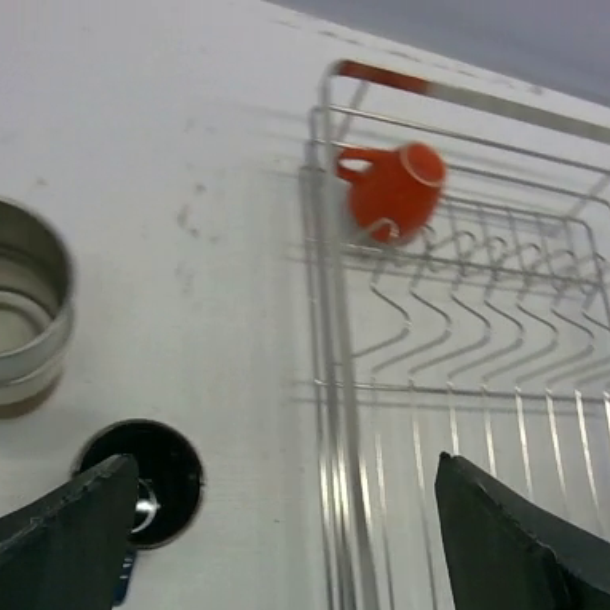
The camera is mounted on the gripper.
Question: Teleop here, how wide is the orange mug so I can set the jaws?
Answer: 69 millimeters

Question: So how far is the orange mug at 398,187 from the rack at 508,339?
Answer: 162 millimeters

